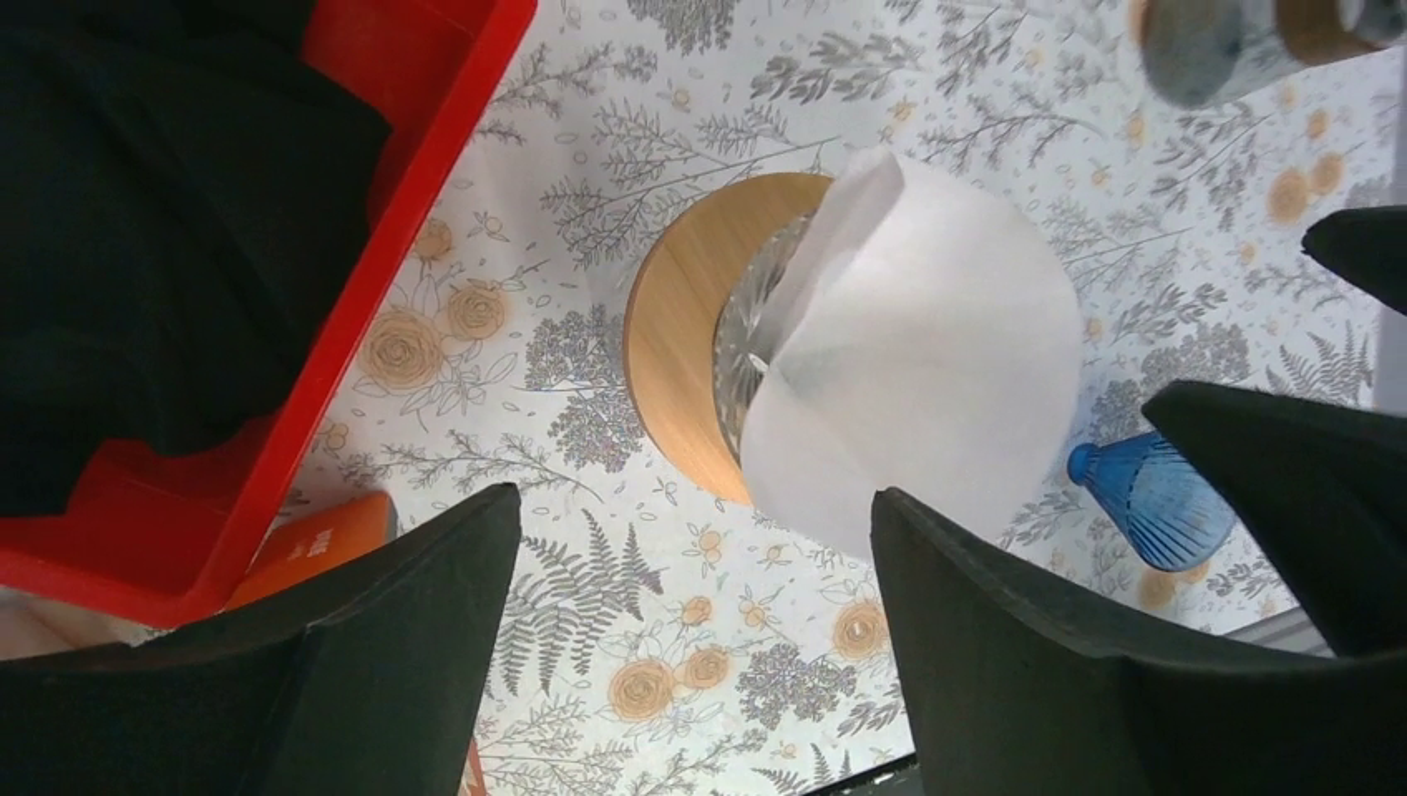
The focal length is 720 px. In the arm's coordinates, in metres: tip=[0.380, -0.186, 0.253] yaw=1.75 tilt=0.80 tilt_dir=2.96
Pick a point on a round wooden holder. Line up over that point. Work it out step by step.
Round wooden holder: pixel (715, 236)
Going straight down, the gripper lands at: (546, 380)
Error right in the picture: about 0.039 m
Error up in the picture: about 0.062 m
Picture right, in the arm's axes = (cos(yaw), sin(yaw)) = (cos(1.75), sin(1.75)) = (-0.178, 0.984)
Picture up, in the arm's axes = (-sin(yaw), cos(yaw)) = (-0.984, -0.178)
Move = error right * picture right + error up * picture up = 0.039 * (-0.178, 0.984) + 0.062 * (-0.984, -0.178) = (-0.068, 0.027) m
Target = tip + move = (0.380, -0.186) + (-0.068, 0.027) = (0.312, -0.159) m
Distance to move = sqrt((-0.068)^2 + 0.027^2) = 0.073 m
Lined up to begin with (within 0.02 m)? 0.073 >= 0.02, so no
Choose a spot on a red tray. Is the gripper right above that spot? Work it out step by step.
Red tray: pixel (143, 554)
Going straight down, the gripper lands at: (546, 380)
Error right in the picture: about -0.166 m
Error up in the picture: about -0.058 m
Picture right, in the arm's axes = (cos(yaw), sin(yaw)) = (cos(1.75), sin(1.75)) = (-0.178, 0.984)
Picture up, in the arm's axes = (-sin(yaw), cos(yaw)) = (-0.984, -0.178)
Move = error right * picture right + error up * picture up = -0.166 * (-0.178, 0.984) + (-0.058) * (-0.984, -0.178) = (0.087, -0.153) m
Target = tip + move = (0.380, -0.186) + (0.087, -0.153) = (0.467, -0.339) m
Distance to move = sqrt(0.087^2 + (-0.153)^2) = 0.176 m
Lined up (within 0.02 m)? 0.176 >= 0.02, so no
